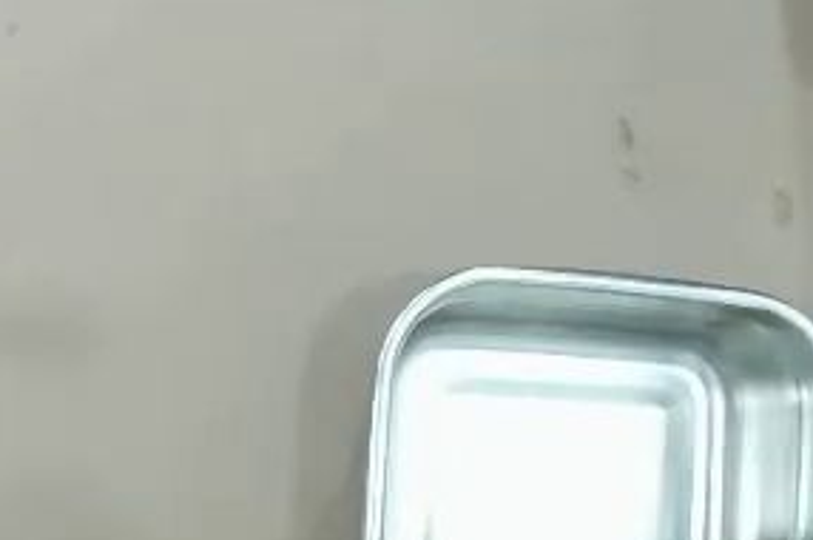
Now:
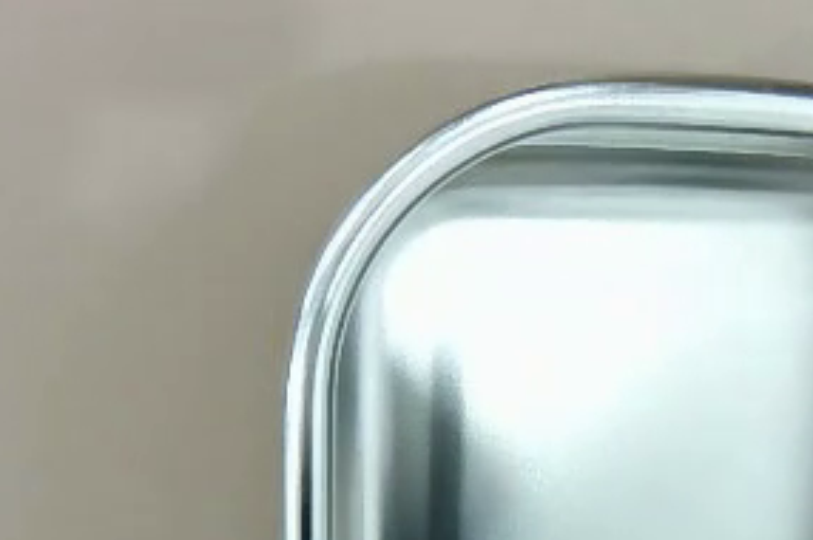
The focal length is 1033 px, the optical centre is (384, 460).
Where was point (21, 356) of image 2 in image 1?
[250, 429]
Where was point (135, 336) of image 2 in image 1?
[315, 428]
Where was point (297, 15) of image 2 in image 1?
[419, 275]
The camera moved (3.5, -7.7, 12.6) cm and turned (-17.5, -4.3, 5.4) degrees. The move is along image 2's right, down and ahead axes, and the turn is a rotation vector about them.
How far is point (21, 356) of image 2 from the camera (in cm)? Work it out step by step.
Match in image 1: (250, 429)
Lens distortion: too large to triangulate
Depth ≈ 15.3 cm
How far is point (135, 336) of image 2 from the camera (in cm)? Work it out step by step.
Match in image 1: (315, 428)
Lens distortion: small
Corrected for the turn = (315, 428) rotated by (17.5, 4.3, -5.4) degrees = (373, 103)
Disparity in x = 373 - 135 = 238 px
Pixels from centre = 373 - 384 = -11 px
Depth = (focal length * move right - pixels from centre * move ahead) / disparity = (1033 * 3.5 - (-11) * 12.6) / 238 = (3615.5 - (-138.6)) / 238 = 3754.1 / 238 = 15.8 cm
